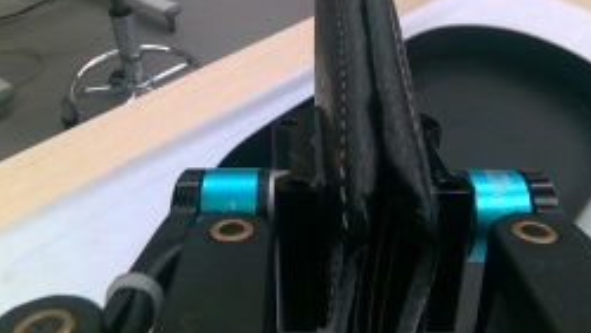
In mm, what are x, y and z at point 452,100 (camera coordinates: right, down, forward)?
(110, -47, 355)

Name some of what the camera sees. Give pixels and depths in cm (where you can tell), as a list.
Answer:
- wallet [362,67]
- tray [537,88]: 36.0 cm

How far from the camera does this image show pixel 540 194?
0.083 metres

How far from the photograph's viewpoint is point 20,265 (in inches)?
9.93

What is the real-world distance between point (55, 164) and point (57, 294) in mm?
101

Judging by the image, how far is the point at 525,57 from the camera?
1.181 ft

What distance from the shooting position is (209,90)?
1.244ft

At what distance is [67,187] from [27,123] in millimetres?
1132

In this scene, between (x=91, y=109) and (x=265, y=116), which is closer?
(x=265, y=116)

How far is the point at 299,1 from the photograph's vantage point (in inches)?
71.25

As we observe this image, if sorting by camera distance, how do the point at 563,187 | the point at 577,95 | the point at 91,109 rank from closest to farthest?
the point at 563,187 < the point at 577,95 < the point at 91,109

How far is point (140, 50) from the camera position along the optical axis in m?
1.173

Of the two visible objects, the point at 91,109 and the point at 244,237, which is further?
the point at 91,109

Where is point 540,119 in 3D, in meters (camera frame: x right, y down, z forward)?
(0.167, -0.032, 0.344)

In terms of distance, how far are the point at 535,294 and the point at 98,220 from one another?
0.252m

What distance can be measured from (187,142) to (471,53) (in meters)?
0.216

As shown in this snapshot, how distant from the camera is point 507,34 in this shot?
0.357 m

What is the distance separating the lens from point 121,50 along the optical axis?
1.151m
